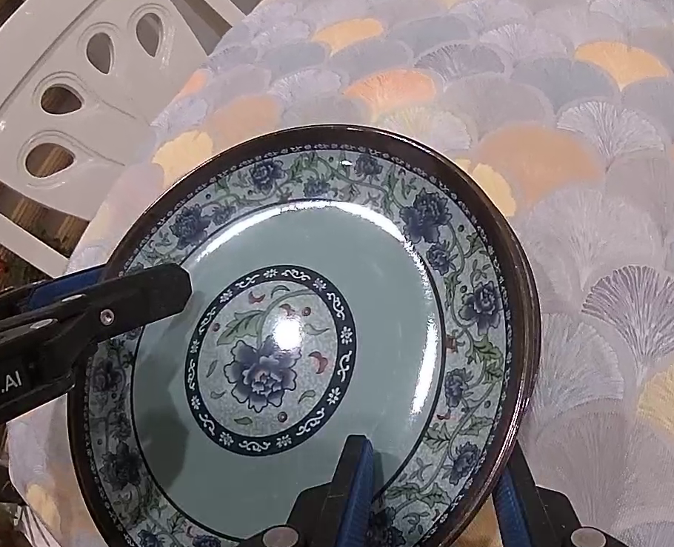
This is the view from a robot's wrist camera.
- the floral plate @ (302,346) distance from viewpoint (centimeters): 15.0
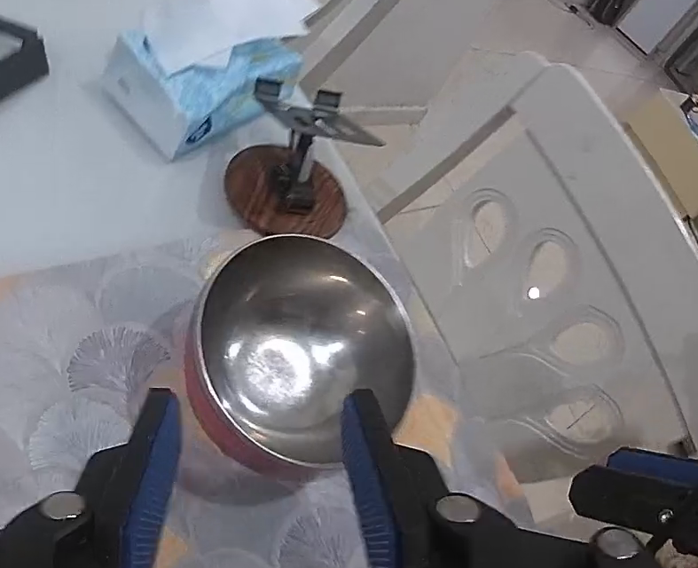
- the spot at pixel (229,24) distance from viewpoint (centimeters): 34.1
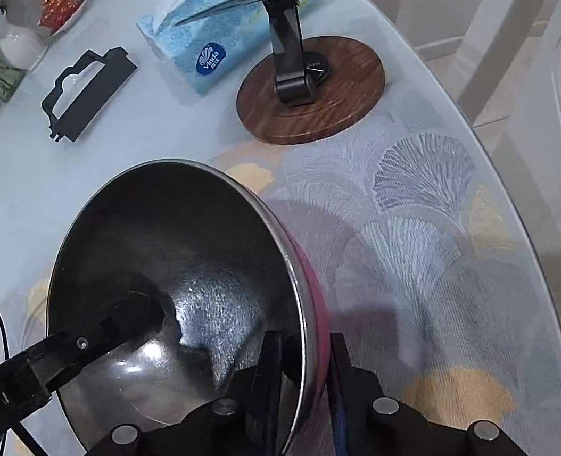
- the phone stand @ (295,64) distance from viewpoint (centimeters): 16.0
